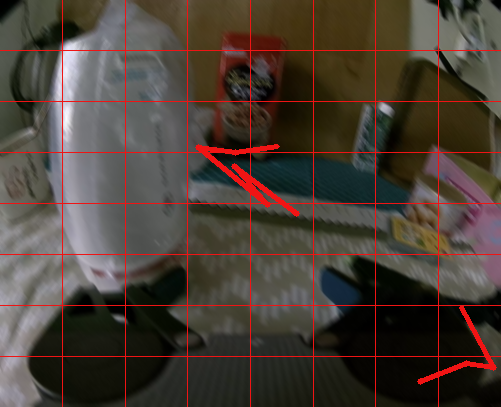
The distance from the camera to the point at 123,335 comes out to 2 in.
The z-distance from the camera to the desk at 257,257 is 7 in.
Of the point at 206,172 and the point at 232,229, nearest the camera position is the point at 232,229.
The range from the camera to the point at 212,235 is 8 in.
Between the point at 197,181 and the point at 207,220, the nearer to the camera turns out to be the point at 207,220.
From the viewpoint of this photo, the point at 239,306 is 6 in away.
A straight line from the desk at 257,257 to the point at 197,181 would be 5 in long.
